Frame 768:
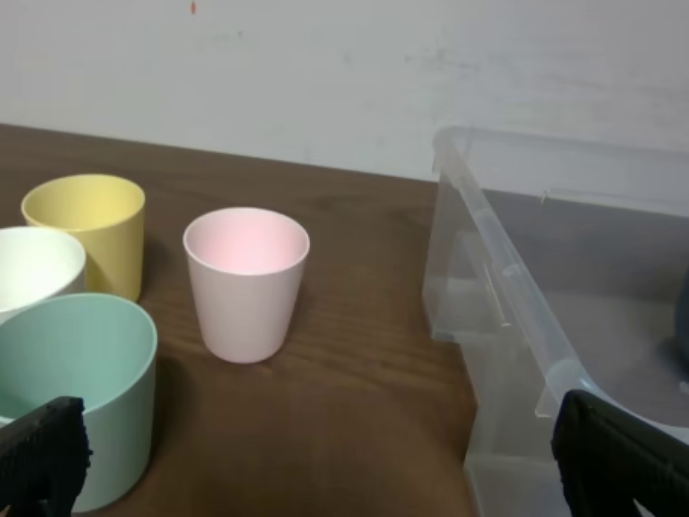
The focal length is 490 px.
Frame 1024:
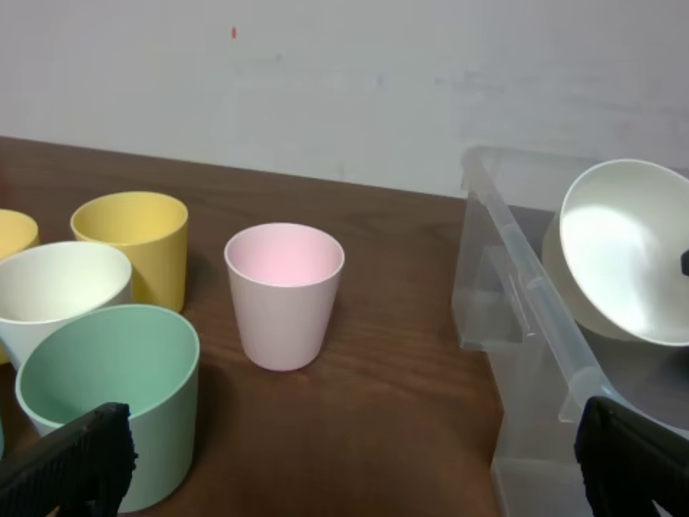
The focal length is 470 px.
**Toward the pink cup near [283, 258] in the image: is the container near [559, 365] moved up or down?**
up

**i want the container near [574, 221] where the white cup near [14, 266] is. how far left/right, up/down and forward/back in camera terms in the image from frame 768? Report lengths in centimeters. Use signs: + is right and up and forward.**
[-38.7, -3.2, -9.7]

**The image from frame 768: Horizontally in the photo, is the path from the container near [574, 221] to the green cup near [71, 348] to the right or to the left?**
left

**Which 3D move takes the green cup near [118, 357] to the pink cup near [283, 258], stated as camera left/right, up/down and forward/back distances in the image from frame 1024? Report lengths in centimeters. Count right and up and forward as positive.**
[7.9, 5.5, 8.8]

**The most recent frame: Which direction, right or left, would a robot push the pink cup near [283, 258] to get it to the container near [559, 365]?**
right

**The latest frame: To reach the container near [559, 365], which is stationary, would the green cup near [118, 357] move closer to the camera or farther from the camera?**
closer

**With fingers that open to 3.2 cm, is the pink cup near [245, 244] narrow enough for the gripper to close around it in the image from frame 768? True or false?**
False

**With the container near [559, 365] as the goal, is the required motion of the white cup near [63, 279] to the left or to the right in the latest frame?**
right

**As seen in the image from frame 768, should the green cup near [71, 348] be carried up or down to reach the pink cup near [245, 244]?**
up

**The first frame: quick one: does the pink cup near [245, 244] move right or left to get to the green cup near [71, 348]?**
left

